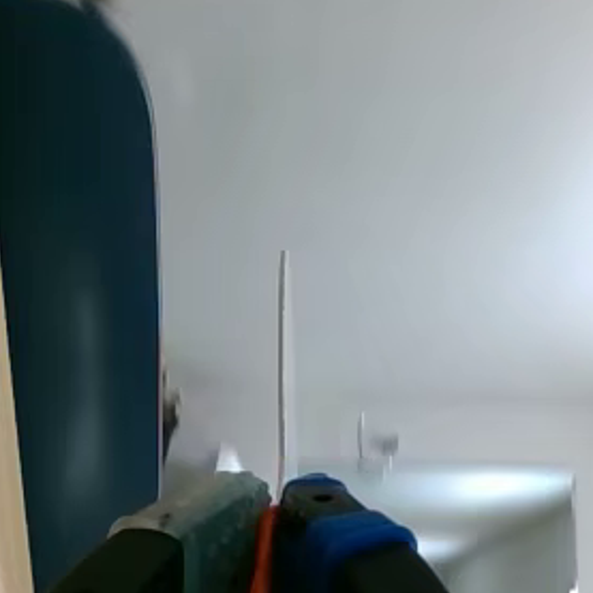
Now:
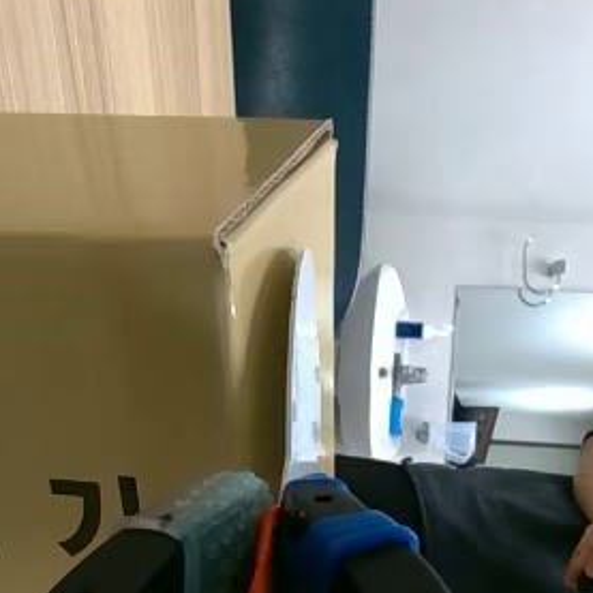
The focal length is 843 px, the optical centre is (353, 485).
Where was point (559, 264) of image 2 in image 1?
[393, 440]
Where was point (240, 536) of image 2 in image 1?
on the gripper
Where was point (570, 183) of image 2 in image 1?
[397, 367]
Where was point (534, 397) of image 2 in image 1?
hidden
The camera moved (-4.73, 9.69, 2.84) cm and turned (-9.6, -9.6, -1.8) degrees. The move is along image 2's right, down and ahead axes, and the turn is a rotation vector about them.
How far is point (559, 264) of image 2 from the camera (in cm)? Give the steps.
Same point in image 1: (393, 440)
Lens distortion: small
Corrected for the turn = (393, 440) rotated by (9.6, 9.6, 1.8) degrees = (544, 296)
Shift in y = 296 - 264 = 32 px
Pixels from centre = 296 - 485 = -189 px
Depth = (focal length · move down - pixels from centre · move ahead) / shift = (843 · 9.69 - (-189) · 2.84) / 32 = (8168.67 - (-536.76)) / 32 = 8705.43 / 32 = 272.0 cm
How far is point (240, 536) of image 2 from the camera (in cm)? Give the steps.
Same point in image 1: it moves with the camera, so can't triangulate
Estimated depth ≈ 11.3 cm
